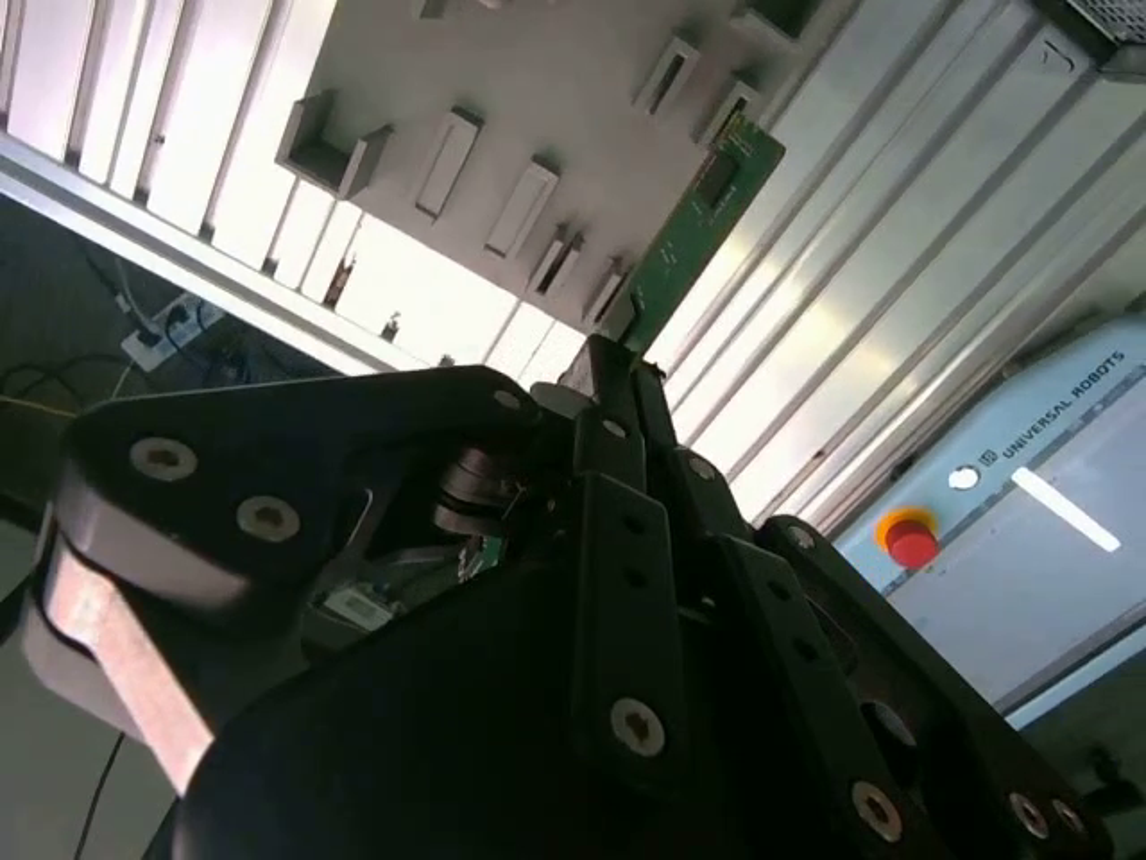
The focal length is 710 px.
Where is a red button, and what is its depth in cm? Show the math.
Location: (914, 545)
Opposite edges: (895, 523), (927, 565)
Apparent span = √((927 - 895)² + (565 - 523)²) = 53 px
Real span ≈ 3.1 cm
Distance from the camera = focal length × real span / apparent span = 710 × 3.1 / 53 = 41.5 cm
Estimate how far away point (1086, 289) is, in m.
0.40
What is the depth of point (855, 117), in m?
0.36
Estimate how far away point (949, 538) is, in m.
0.45
